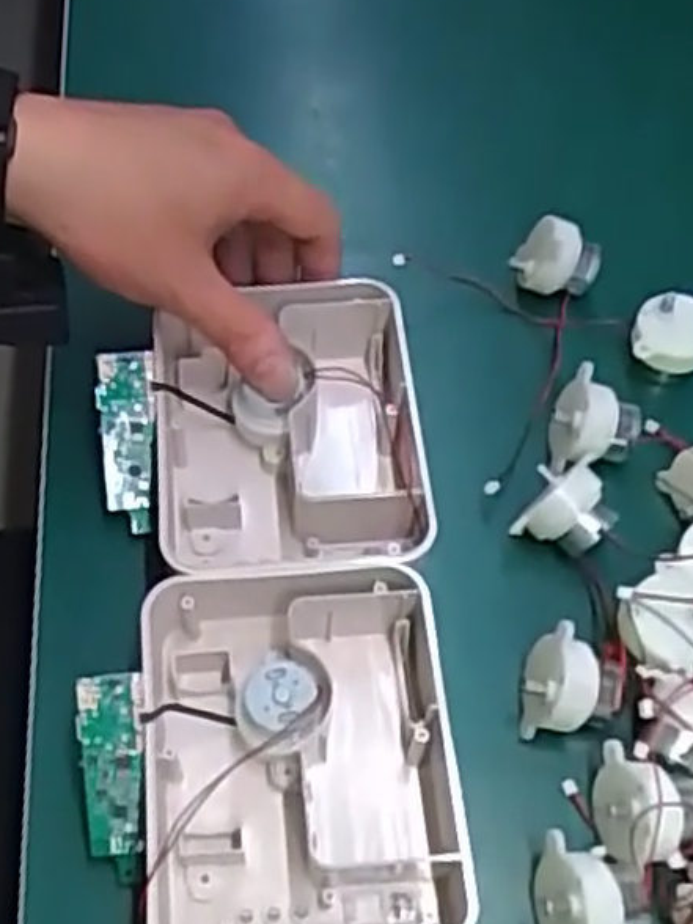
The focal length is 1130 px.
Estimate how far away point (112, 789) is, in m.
0.372
